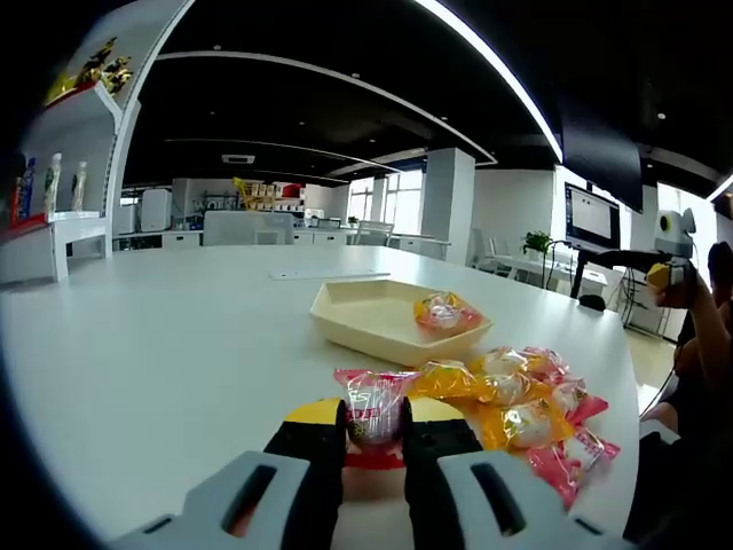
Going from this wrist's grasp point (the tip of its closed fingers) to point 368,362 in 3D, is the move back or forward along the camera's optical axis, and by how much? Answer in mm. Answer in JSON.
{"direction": "forward", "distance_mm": 82}

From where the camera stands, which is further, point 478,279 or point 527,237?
point 527,237

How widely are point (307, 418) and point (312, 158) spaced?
6641 mm

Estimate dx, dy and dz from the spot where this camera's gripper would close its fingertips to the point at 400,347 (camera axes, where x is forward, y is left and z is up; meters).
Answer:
(0.064, -0.024, -0.006)

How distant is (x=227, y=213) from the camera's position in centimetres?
91.7

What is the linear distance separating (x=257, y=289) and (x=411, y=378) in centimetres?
34.5

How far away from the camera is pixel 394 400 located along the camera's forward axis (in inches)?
3.97

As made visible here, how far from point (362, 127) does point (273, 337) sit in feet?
14.513

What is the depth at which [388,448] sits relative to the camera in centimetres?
8.3

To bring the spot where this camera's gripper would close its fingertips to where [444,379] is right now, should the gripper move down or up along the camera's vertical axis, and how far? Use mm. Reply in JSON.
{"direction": "down", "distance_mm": 21}

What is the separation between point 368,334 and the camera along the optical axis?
198 mm

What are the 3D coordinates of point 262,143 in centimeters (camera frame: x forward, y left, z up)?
(421.2, 237.7, 287.2)

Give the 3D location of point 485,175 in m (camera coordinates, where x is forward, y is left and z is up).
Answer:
(4.479, -2.403, 2.191)

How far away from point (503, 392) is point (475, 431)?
37mm

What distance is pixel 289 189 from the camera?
6.299m

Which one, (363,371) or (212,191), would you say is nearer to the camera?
(363,371)

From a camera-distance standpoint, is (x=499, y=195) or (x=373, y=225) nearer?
(x=373, y=225)

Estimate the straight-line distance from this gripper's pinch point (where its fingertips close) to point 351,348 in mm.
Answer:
108

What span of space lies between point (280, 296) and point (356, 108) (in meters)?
3.716

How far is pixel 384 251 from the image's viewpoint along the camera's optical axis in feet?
3.617

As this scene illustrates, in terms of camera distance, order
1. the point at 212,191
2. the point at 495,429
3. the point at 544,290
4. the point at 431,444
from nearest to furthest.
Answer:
the point at 431,444
the point at 495,429
the point at 544,290
the point at 212,191

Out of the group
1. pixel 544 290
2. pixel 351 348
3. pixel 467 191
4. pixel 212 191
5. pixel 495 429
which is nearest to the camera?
pixel 495 429

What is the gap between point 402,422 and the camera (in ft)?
0.298

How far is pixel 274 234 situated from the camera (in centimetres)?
105.5

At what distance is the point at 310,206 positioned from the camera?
6.593m

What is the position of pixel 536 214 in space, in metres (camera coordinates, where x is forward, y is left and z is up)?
(3.696, -3.083, 1.186)

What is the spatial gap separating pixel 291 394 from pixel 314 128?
15.589 feet
